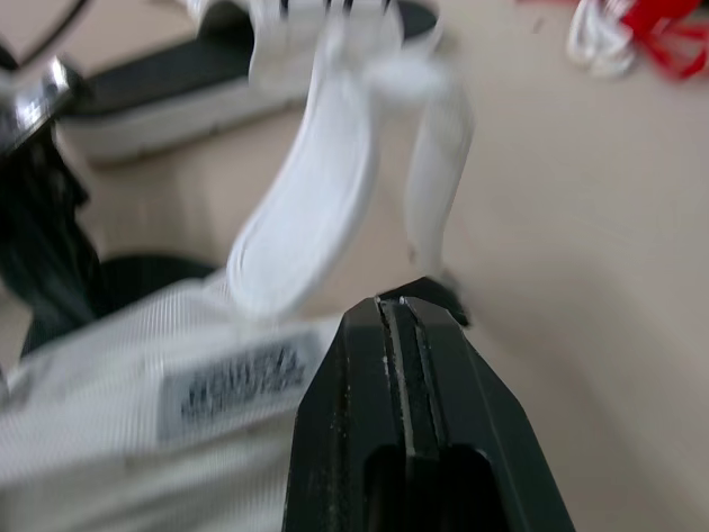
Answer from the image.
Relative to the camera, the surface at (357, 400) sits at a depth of 6.1 cm.
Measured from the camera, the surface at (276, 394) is 8.9 cm away.
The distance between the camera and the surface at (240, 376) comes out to 8.5 cm.
